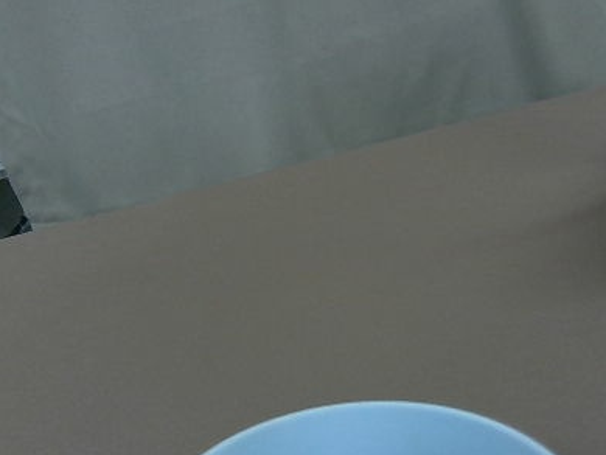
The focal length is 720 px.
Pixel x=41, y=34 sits 116.6 centimetres from the camera.
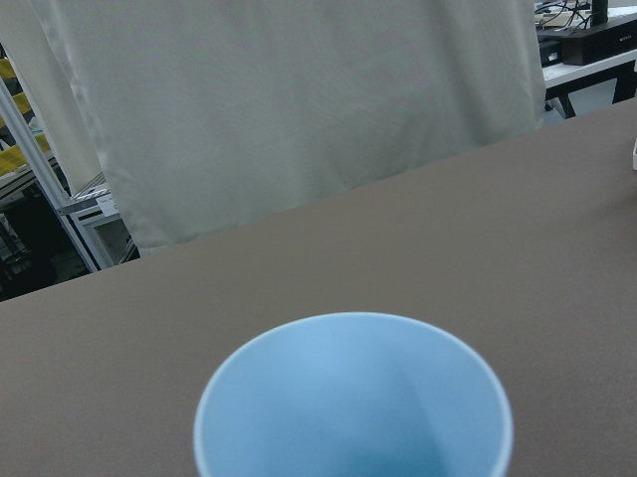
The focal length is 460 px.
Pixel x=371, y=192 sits 52.1 centimetres from the camera.
